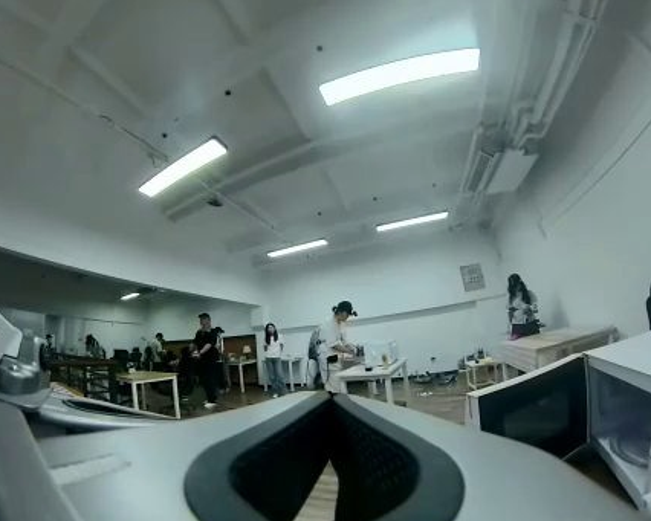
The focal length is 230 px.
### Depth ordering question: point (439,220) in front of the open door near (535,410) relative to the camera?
no

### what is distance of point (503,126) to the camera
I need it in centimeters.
214.0 cm

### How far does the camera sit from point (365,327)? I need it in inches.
189.6 in

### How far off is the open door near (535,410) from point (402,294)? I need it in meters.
4.530 m

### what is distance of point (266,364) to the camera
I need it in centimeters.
435.4 cm

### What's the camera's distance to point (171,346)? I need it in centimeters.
548.0 cm

